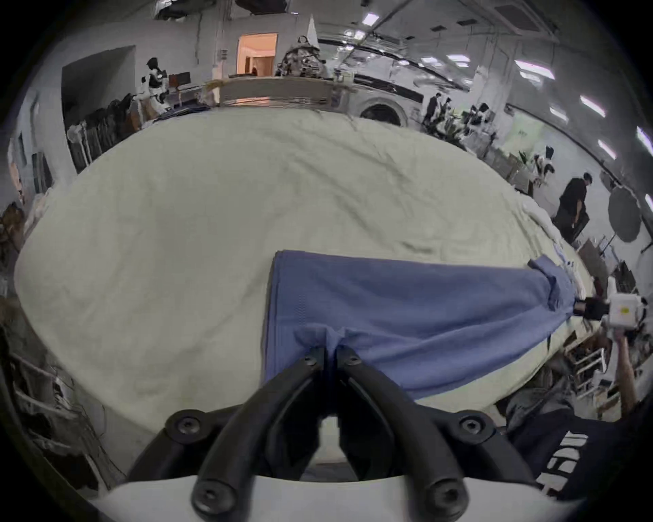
Input: Would you say the point at 442,117 or the point at 216,181 is farther from the camera?
[a] the point at 442,117
[b] the point at 216,181
Output: a
Input: Does the point at 269,176 lie beyond 20 inches of the camera?
[a] No
[b] Yes
Output: a
Input: From the camera's point of view, how much farther is the point at 348,93 than the point at 492,202?
[a] 18 inches
[b] 26 inches
[c] 13 inches
[d] 36 inches
Output: b
Input: How far would I have to move to get from the point at 405,172 to the point at 216,181 in a straight line?
[a] 14 inches
[b] 29 inches
[c] 7 inches
Output: a
Input: i need the depth for the point at 434,227
[a] 10 inches
[b] 20 inches
[c] 38 inches
[d] 74 inches
Output: a
Input: What distance is the point at 405,172 from the camera at?
[a] 24 inches
[b] 14 inches
[c] 39 inches
Output: b
